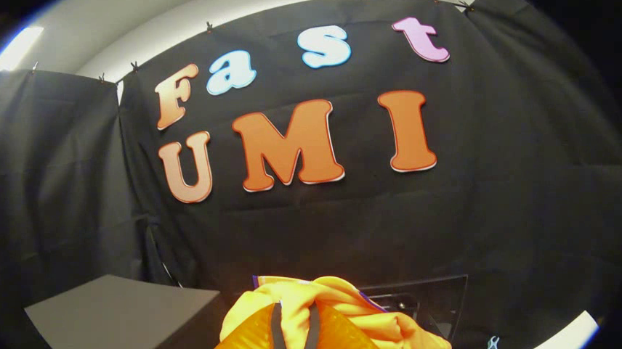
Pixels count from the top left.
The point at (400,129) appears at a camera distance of 73 cm.
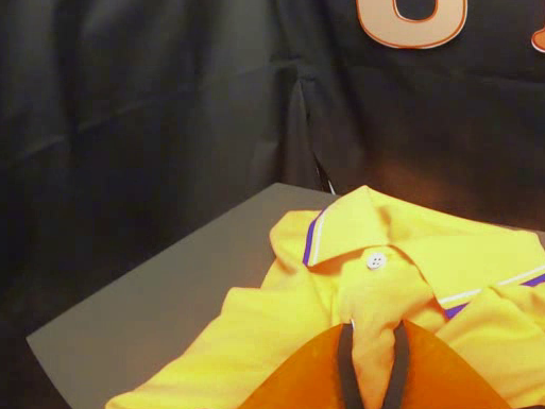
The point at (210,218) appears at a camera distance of 84 cm.
